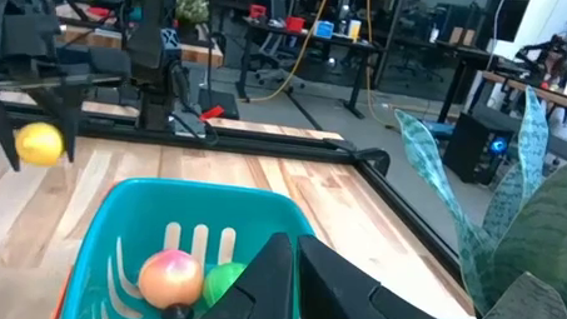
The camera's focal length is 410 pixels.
From the lemon seen at (40, 145) to the pink-orange fruit seen at (170, 278) it is 176 mm.
Judging by eye, the pink-orange fruit seen at (170, 278) is 384 mm from the camera.
Given point (542, 263) and the lemon seen at (40, 145), the farther one from the lens is the lemon seen at (40, 145).
The vector from point (542, 263) to point (408, 45) has a length of 4749 mm.
